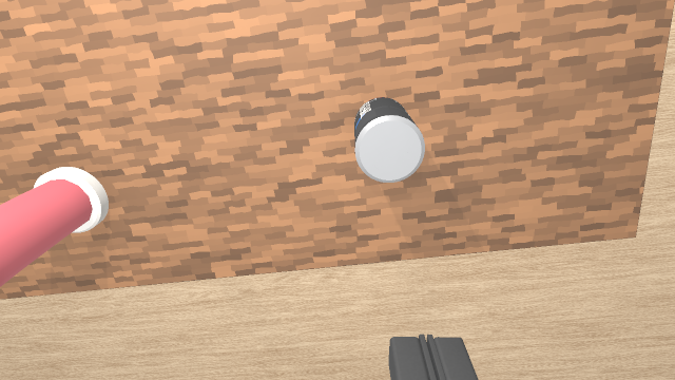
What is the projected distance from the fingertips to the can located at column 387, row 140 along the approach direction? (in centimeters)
25.5 centimeters
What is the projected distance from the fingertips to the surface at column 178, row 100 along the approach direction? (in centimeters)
38.4 centimeters
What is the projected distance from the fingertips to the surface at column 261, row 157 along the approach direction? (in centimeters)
38.1 centimeters
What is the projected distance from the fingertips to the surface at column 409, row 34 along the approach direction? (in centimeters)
37.7 centimeters
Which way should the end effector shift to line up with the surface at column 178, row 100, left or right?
left
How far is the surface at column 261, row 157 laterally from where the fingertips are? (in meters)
left by 0.128 meters
